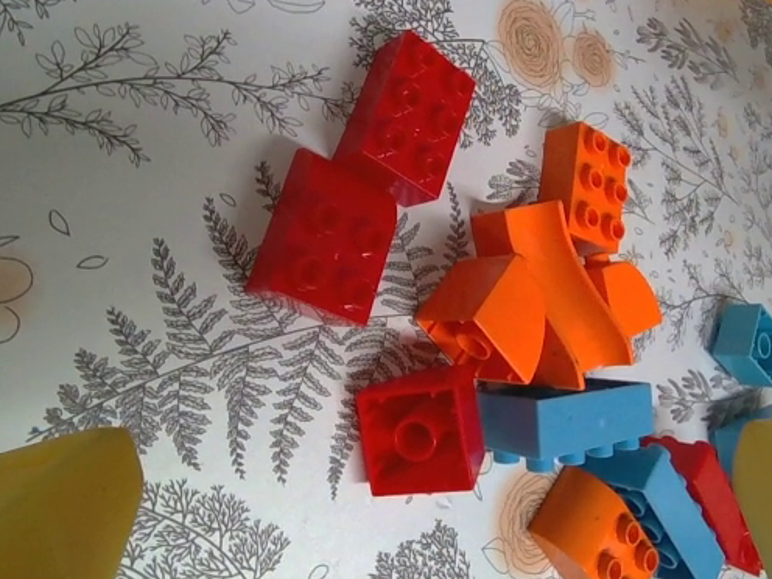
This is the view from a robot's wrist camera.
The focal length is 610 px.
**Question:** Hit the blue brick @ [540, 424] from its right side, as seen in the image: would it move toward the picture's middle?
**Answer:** yes

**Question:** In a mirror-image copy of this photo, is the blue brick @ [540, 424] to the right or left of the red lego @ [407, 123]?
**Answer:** left

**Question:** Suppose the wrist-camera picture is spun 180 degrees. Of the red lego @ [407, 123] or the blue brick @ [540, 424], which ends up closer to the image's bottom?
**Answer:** the red lego

